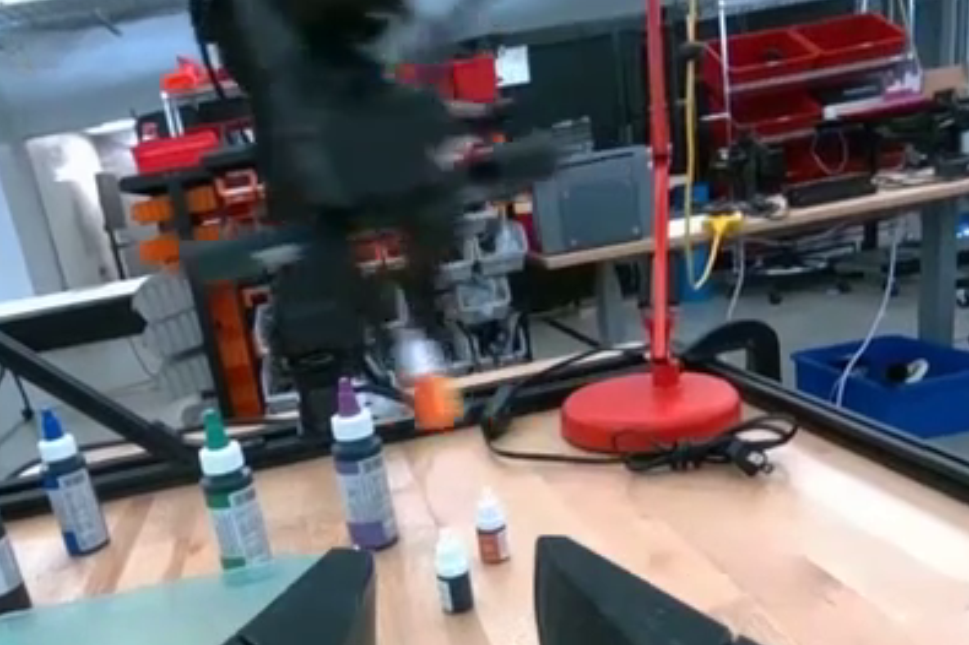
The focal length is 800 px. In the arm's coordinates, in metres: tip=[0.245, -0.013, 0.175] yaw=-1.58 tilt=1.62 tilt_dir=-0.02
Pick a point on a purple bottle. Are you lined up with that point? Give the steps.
Purple bottle: at (356, 442)
Spot straight below the gripper: below the picture
Error right in the picture ≈ -0.046 m
Error up in the picture ≈ 0.408 m
Picture right, in the arm's axes = (cos(yaw), sin(yaw)) = (cos(-1.58), sin(-1.58)) = (-0.009, -1.000)
Picture up, in the arm's axes = (-sin(yaw), cos(yaw)) = (1.000, -0.009)
Move = error right × picture right + error up × picture up = -0.046 × (-0.009, -1.000) + 0.408 × (1.000, -0.009) = (0.408, 0.042) m
Goal = tip + move = (0.245, -0.013) + (0.408, 0.042) = (0.653, 0.029) m
Distance to move = √(0.408² + 0.042²) = 0.410 m
Lined up (within 0.02 m)? 0.410 ≥ 0.02, so no
